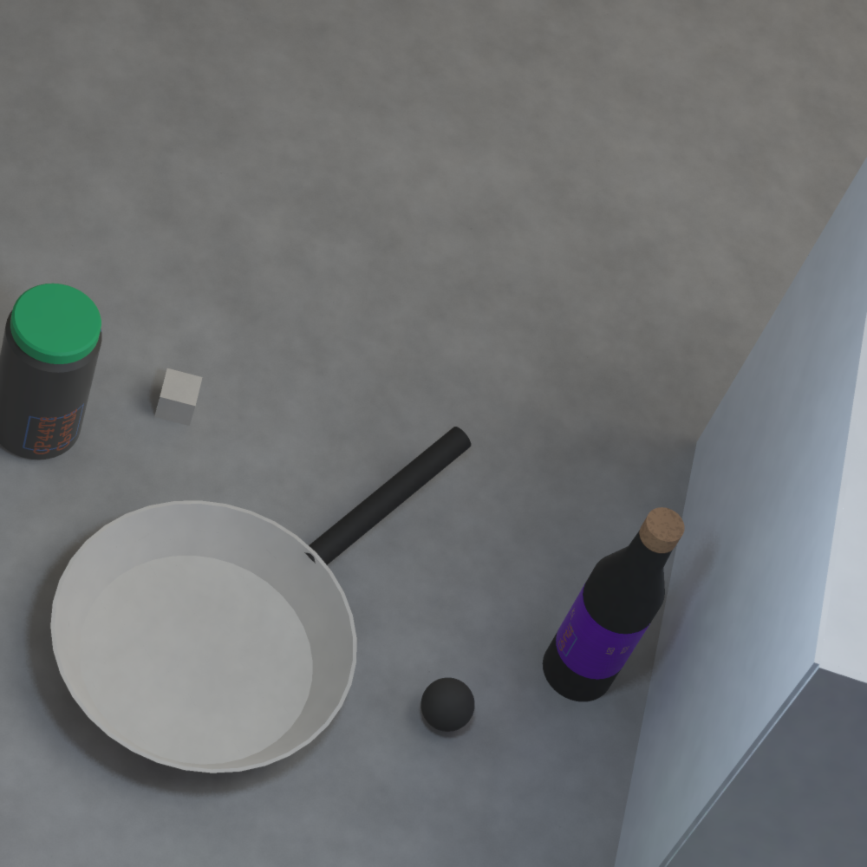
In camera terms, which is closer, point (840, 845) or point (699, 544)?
point (840, 845)

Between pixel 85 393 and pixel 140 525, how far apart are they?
0.114 m

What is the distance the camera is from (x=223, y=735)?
198.9 cm

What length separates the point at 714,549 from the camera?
2.029 metres

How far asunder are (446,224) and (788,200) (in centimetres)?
35.1

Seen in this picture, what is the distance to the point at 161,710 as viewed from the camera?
1.988m

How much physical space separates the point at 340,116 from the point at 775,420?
61.0cm

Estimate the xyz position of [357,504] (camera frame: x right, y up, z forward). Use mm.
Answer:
(-63, -59, 2142)

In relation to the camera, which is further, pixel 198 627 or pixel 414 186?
pixel 414 186

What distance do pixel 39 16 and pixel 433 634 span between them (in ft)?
2.314

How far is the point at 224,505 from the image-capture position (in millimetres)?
2056

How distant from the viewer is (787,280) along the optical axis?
2396mm

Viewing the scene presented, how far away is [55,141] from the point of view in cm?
227.6

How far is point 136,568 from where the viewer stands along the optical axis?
6.732ft

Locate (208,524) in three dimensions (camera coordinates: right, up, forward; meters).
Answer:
(-0.181, -0.074, 2.061)

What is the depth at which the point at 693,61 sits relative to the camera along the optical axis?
2.524 metres
